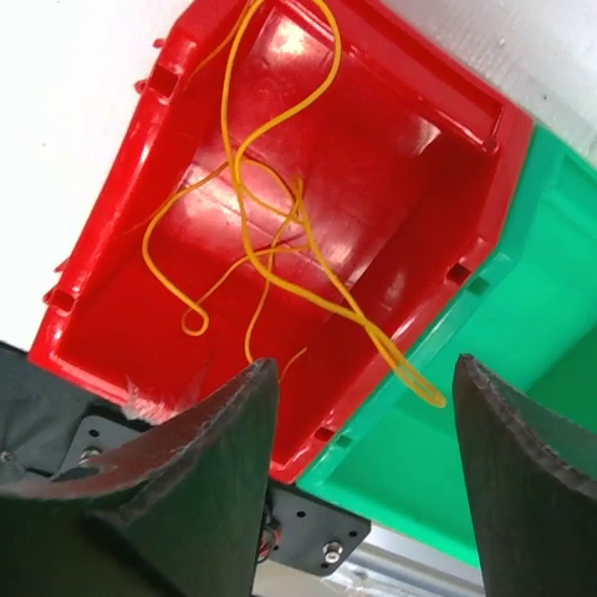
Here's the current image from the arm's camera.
Any green bin in view? Write 1 for yes and 0 for no.
Answer:
1
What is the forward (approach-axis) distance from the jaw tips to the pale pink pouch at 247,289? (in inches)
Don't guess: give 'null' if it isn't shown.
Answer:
null
